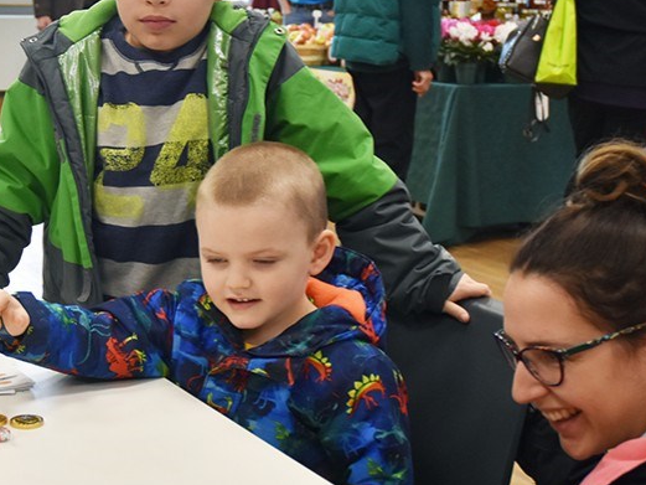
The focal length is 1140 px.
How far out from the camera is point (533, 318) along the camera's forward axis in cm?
119

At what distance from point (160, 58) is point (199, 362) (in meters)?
0.56

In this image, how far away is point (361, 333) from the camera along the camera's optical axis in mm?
1435

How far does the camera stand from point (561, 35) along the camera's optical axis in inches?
171

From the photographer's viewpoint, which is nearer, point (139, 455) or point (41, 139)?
point (139, 455)

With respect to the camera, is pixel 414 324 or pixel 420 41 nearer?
pixel 414 324

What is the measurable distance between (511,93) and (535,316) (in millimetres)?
4173

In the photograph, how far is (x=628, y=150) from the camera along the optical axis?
1217mm

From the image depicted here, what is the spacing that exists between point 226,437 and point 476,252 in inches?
160

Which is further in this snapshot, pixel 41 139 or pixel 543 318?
pixel 41 139

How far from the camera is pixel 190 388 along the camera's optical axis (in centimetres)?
145

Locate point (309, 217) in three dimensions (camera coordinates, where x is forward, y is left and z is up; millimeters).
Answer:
(1483, 18, 32)

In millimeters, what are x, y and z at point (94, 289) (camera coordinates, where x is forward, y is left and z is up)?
(1780, 358, -74)

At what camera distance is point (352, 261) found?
161 cm

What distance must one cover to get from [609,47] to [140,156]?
2.93 metres

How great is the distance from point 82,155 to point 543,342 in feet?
2.73

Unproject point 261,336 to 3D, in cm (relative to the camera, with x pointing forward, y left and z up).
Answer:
(148, 8, -12)

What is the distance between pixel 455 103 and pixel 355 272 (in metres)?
3.54

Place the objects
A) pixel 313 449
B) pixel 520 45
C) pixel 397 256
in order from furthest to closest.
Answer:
pixel 520 45 > pixel 397 256 > pixel 313 449

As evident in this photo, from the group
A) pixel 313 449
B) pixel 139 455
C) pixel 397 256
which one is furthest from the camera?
pixel 397 256

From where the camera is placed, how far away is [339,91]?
5.48 metres

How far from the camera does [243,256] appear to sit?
1.43 metres

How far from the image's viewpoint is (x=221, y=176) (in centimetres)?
147
